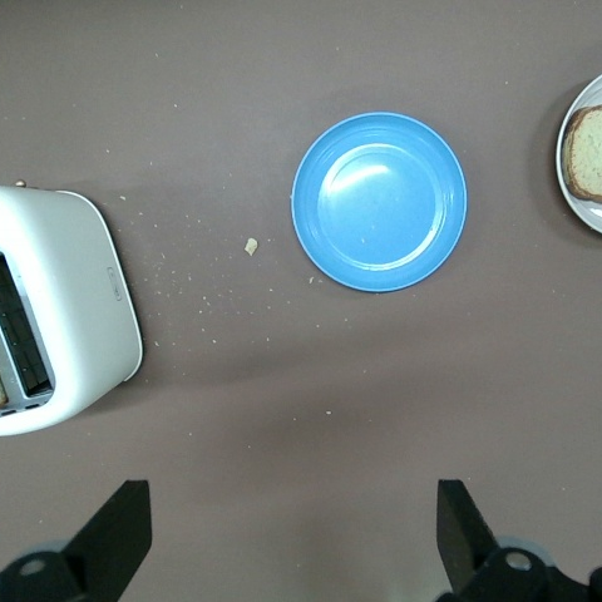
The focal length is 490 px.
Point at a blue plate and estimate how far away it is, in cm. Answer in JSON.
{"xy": [379, 195], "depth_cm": 56.1}
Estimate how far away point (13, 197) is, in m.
0.42
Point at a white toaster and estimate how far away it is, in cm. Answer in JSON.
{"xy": [30, 251], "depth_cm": 41.3}
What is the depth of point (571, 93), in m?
0.56
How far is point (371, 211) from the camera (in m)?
0.56
